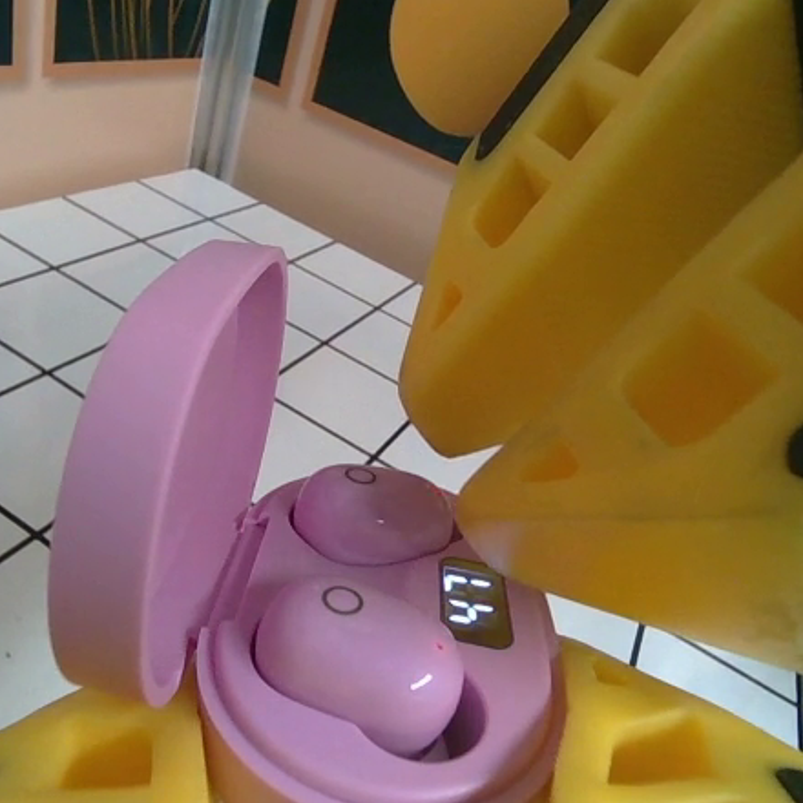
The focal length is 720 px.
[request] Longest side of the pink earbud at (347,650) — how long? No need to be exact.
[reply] 0.02 meters
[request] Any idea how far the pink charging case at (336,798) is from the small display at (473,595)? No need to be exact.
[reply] 0.03 meters
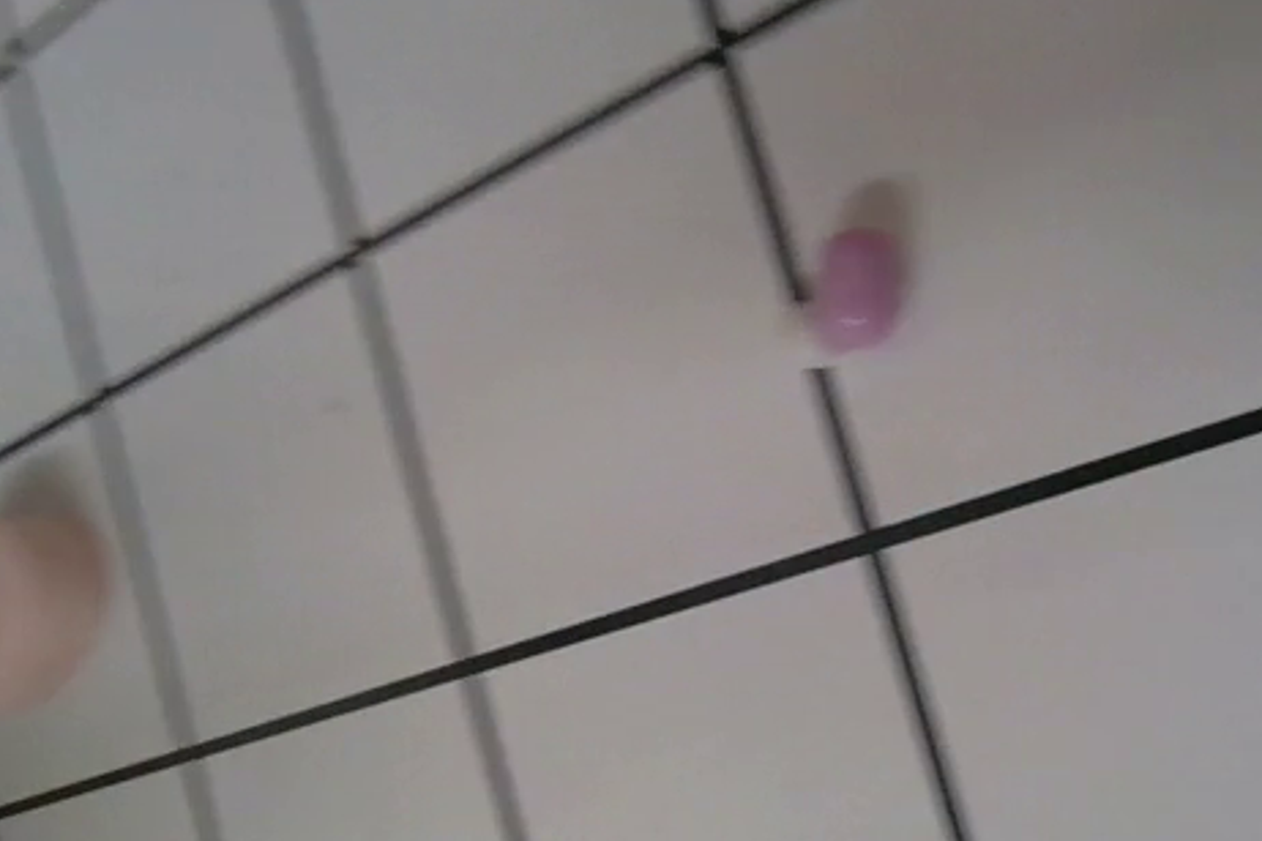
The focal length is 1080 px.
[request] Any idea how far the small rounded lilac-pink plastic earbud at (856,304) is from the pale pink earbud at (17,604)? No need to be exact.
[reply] 0.23 meters
